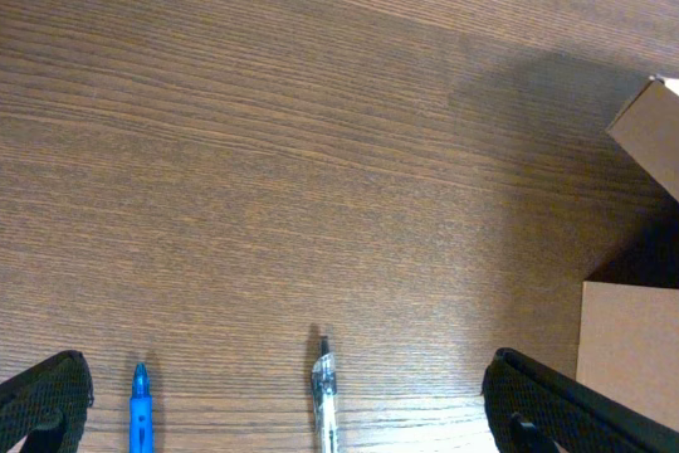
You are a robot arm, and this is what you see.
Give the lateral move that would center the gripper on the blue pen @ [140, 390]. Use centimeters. 8.1 cm to the left
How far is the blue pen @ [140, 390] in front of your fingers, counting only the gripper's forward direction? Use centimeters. 8.4 cm
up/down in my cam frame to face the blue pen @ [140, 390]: down
